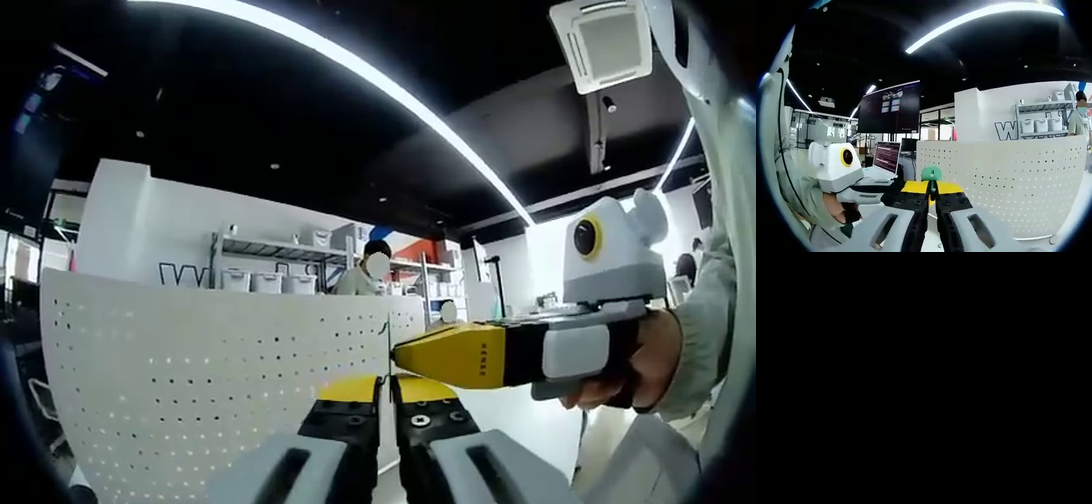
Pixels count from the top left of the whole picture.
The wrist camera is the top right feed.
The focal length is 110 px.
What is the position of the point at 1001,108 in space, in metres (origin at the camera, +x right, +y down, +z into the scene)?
(1.765, -0.514, 2.300)

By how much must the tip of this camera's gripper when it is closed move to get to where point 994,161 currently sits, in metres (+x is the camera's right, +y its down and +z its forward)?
(0.180, 0.042, 0.154)

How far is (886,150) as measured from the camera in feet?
2.69

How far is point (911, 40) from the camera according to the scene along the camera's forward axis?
150.0 centimetres

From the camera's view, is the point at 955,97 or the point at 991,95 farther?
the point at 955,97

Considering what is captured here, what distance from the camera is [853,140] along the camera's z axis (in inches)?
144.30

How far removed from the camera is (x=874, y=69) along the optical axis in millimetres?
2205

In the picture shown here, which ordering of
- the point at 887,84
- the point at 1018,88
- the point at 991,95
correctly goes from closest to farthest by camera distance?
the point at 1018,88 → the point at 991,95 → the point at 887,84

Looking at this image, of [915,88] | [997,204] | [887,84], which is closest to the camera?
[997,204]

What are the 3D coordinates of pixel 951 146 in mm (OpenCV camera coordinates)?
(77, 61, 394)

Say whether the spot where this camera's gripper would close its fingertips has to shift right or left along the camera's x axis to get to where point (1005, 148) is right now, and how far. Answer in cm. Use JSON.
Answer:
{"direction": "right", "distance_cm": 20.7}

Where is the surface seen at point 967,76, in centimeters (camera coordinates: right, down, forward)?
(94.5, -134.5, 246.0)

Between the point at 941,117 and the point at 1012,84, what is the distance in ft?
9.01

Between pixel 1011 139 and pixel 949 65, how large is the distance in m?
2.23

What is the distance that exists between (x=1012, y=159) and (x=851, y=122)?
19.013 ft

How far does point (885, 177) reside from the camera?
2.144 feet

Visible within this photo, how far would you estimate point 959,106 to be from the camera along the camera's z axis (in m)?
2.96

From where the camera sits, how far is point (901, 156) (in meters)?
2.74

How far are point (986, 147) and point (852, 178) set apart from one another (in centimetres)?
33.9

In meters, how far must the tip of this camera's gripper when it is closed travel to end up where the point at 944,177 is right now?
0.30

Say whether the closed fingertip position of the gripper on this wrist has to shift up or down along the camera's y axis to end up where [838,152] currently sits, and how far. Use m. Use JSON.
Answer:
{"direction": "up", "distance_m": 0.025}

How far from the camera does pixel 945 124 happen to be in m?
4.06

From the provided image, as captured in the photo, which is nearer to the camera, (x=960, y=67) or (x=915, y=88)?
(x=915, y=88)

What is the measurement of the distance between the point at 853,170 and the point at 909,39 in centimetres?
215.7

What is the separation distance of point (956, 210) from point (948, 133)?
393.6 cm

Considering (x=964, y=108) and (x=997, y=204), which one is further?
(x=964, y=108)

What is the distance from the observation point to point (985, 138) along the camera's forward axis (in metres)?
2.53
